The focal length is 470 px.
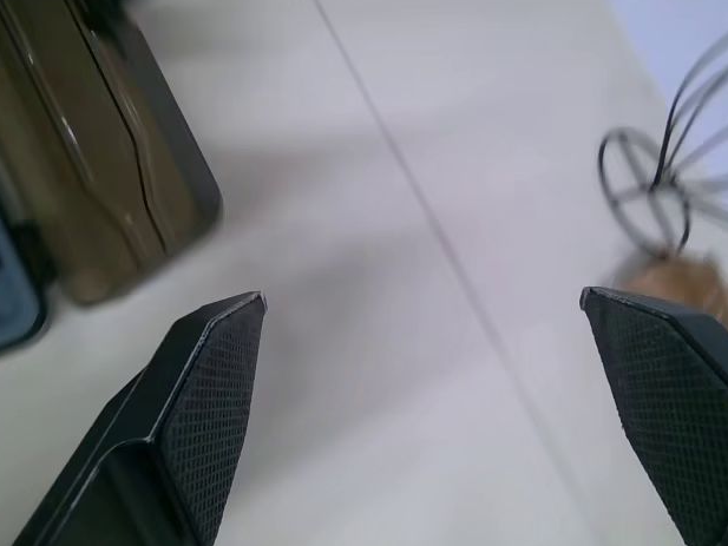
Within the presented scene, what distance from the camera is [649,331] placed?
3.09 inches

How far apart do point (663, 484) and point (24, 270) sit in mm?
212

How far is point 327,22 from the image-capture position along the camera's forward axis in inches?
13.06

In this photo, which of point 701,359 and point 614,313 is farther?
point 614,313

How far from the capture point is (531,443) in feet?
0.98

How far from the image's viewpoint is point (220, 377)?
75 mm

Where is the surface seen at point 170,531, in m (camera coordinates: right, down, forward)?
(-0.027, 0.036, 0.063)

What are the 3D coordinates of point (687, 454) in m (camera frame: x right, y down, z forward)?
(0.048, 0.027, 0.069)

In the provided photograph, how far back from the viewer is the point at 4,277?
0.17 meters

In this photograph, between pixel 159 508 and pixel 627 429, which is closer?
pixel 159 508

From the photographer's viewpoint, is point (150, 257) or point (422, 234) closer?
point (150, 257)

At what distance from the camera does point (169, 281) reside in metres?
0.21

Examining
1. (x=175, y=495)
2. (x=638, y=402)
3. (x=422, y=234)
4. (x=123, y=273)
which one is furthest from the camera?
(x=422, y=234)

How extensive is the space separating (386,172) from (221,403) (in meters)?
0.26

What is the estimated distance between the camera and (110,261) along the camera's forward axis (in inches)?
7.82

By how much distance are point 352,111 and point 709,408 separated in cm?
28.8

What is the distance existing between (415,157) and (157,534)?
0.30m

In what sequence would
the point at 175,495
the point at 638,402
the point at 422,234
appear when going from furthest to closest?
1. the point at 422,234
2. the point at 638,402
3. the point at 175,495

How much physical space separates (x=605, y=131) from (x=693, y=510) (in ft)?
1.64

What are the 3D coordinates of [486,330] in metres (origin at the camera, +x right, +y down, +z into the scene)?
(0.082, 0.039, 0.314)

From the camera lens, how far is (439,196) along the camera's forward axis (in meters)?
0.33

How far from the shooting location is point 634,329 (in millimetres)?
83

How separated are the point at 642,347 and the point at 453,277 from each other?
23.5cm
